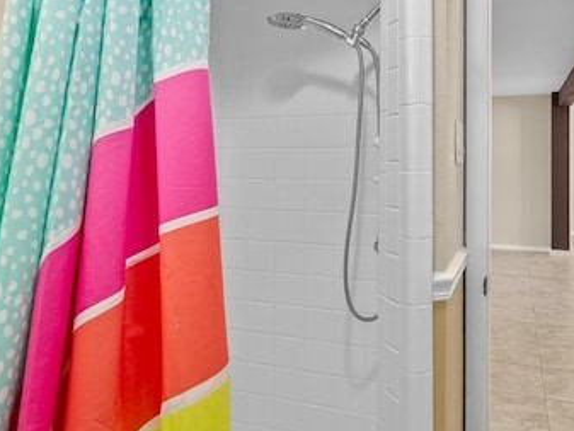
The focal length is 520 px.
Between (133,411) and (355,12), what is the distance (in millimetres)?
1429

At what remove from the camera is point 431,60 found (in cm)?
115

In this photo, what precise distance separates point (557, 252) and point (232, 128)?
21.8 ft

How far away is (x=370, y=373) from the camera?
1764mm

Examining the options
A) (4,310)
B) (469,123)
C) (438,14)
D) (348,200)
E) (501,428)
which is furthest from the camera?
(501,428)

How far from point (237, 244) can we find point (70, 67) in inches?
49.2

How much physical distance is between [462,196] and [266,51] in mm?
879

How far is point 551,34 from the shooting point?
4.01 meters

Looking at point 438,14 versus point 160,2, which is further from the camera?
point 438,14

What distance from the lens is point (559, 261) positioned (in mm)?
6522

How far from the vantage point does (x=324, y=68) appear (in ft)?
5.77

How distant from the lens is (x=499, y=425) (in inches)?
95.5

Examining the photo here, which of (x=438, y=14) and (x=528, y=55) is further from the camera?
(x=528, y=55)

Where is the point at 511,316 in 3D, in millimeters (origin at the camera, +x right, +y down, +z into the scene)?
(1804, 796, 4083)

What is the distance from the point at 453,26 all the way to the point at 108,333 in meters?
1.09

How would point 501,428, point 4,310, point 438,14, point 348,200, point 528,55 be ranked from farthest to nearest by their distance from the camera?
point 528,55 → point 501,428 → point 348,200 → point 438,14 → point 4,310

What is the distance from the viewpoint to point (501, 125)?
24.4 ft

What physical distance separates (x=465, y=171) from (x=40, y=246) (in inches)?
44.4

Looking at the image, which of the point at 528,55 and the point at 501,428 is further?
the point at 528,55

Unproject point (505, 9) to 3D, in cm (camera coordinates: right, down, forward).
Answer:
(154, -145, 346)

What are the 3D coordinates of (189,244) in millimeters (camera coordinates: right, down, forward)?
(-137, 39, 751)

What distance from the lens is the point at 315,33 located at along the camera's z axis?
177 centimetres

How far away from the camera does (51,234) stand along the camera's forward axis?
28.1 inches
